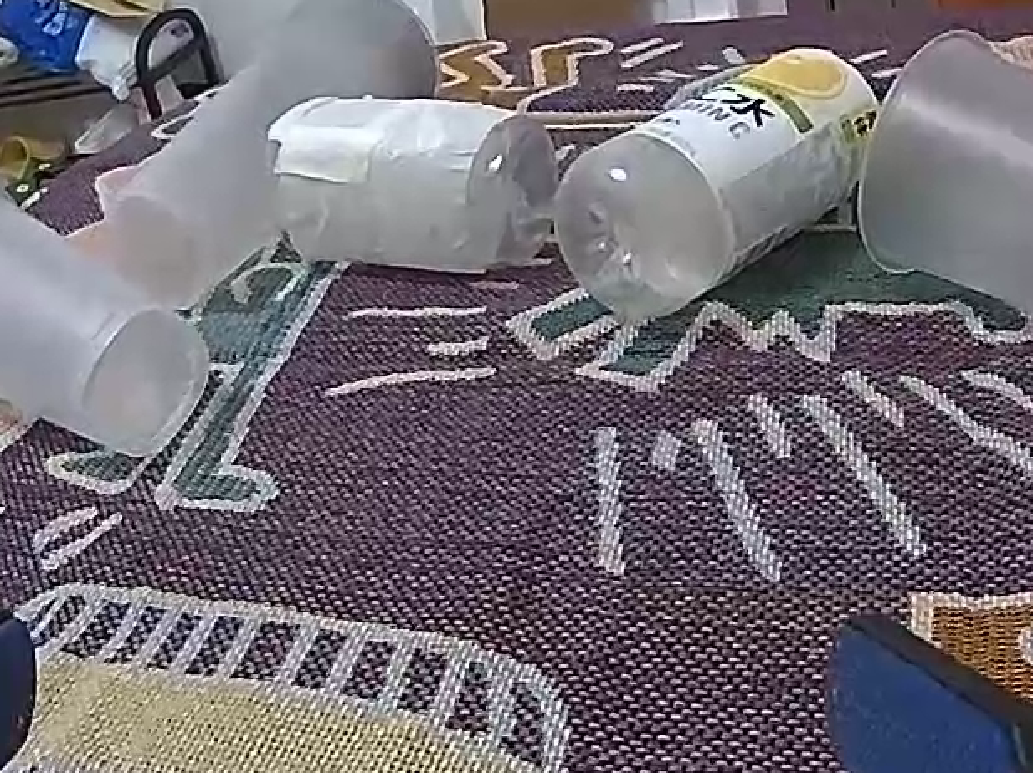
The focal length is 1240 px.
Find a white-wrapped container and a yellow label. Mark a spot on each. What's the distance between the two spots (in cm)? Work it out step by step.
White-wrapped container: at (404, 181), depth ≈ 44.7 cm
Yellow label: at (722, 181), depth ≈ 38.8 cm
Offset across the image ≈ 10.2 cm
Depth offset = 44.7 - 38.8 = 5.9 cm
Distance = √(offset across the image² + depth offset²) = √(10.2² + 5.9²) = 11.8 cm
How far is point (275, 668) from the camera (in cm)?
31.1
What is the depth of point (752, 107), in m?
0.41
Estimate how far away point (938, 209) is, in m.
0.36
